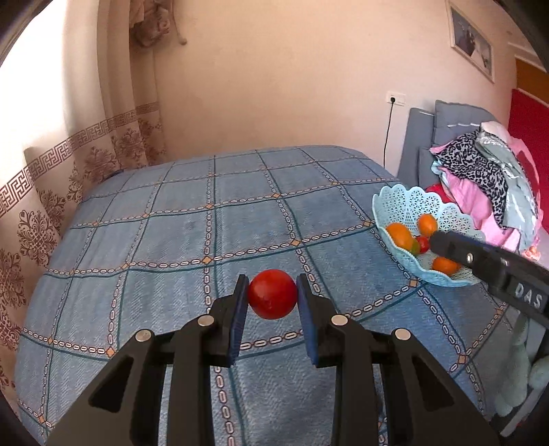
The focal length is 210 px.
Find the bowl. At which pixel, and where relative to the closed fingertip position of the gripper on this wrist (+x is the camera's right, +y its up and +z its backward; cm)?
[405,196], offset (23.3, 8.8, -18.4)

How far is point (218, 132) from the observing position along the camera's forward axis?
111.4cm

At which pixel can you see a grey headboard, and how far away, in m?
[422,144], 1.213 m

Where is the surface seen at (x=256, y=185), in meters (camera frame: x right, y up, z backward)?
(-0.033, 0.085, -0.426)

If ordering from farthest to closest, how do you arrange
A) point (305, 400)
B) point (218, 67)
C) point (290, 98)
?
point (290, 98) > point (218, 67) > point (305, 400)

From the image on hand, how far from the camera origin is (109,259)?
0.258 m

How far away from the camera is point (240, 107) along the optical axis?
1050 mm

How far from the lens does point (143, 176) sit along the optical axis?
478 millimetres

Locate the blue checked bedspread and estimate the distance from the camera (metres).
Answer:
[172, 240], 0.300 metres

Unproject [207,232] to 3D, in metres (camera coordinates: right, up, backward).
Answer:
(-0.100, -0.009, -0.316)

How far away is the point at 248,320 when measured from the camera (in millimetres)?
209

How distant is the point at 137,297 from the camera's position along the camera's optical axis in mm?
213

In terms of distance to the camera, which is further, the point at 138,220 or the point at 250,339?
the point at 138,220

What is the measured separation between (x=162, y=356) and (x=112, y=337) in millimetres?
190

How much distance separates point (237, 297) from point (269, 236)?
0.216 metres

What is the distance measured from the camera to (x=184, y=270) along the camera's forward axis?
0.258 meters

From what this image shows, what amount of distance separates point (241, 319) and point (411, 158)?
172.4cm

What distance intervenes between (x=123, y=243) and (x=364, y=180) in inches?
19.62

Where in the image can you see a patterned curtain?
(51, 192)

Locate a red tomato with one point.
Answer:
[273, 294]

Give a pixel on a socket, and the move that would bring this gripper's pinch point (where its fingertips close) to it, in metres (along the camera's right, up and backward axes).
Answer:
(398, 98), offset (0.912, 0.957, -0.980)

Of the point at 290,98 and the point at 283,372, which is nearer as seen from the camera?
the point at 283,372

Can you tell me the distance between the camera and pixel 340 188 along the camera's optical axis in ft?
1.329
